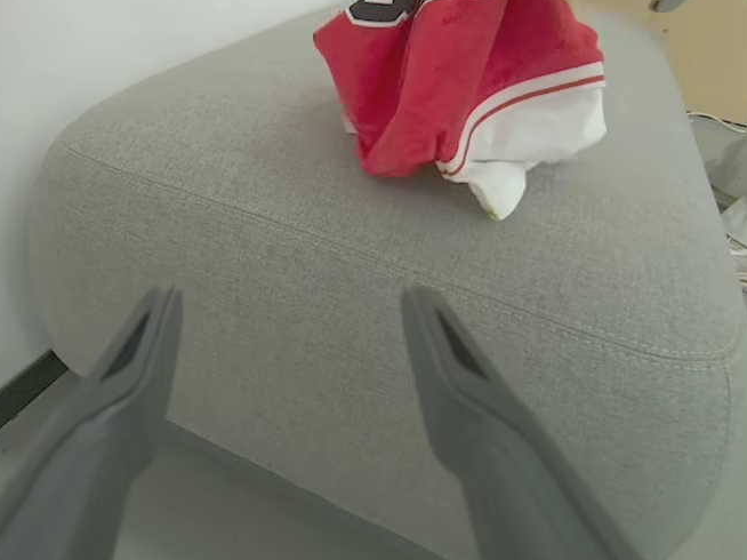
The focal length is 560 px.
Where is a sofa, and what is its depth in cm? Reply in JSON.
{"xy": [374, 287], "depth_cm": 35.5}
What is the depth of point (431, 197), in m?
0.38
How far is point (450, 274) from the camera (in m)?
0.34
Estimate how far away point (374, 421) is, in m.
0.38
